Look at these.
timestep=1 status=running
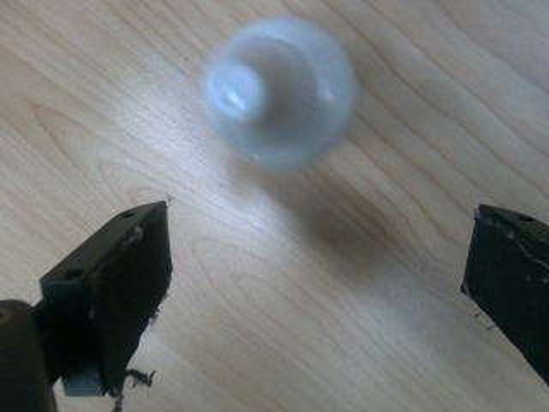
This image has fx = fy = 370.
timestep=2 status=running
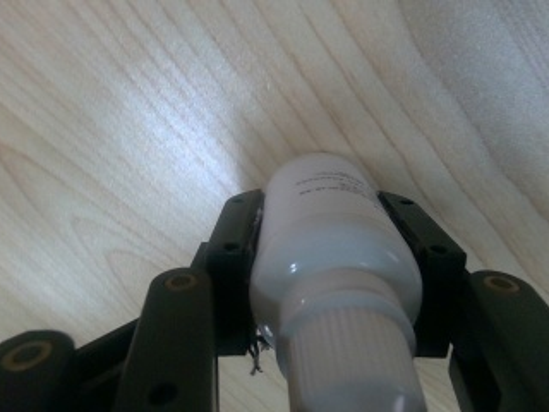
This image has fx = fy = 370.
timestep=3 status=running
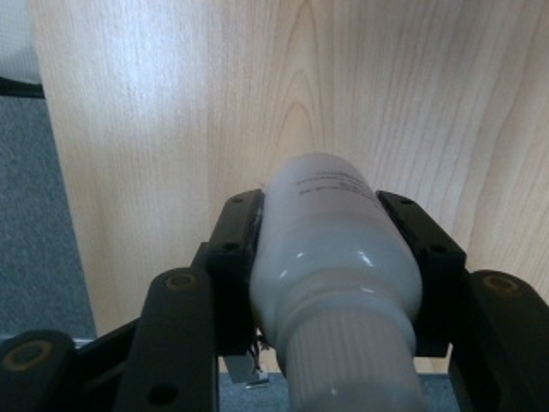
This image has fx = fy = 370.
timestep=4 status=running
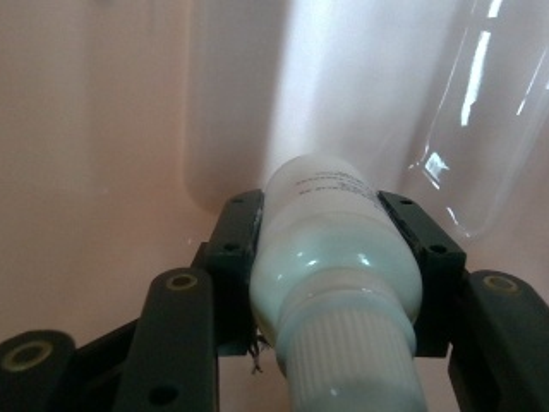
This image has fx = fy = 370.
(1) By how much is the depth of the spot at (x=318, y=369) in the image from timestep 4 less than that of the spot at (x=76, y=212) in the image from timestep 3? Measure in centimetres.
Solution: 15.6 centimeters
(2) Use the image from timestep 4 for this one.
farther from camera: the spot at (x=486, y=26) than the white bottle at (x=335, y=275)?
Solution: Yes
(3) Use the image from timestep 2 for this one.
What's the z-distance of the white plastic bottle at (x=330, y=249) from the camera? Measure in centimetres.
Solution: 6.8 centimeters
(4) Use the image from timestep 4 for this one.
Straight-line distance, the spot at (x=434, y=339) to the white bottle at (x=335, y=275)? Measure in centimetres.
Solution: 3.2 centimeters
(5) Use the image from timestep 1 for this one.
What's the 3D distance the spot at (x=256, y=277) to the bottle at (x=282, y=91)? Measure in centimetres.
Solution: 6.8 centimeters
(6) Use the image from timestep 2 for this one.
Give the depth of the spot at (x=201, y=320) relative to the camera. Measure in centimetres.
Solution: 6.4 centimeters
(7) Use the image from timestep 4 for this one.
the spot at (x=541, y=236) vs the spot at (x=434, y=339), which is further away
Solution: The spot at (x=541, y=236)
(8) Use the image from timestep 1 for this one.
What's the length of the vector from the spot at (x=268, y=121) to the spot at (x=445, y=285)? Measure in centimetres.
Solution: 8.5 centimeters
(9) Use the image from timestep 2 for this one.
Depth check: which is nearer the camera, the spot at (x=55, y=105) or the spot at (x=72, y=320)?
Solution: The spot at (x=55, y=105)
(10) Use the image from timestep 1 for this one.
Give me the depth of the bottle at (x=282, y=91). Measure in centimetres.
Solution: 12.1 centimeters
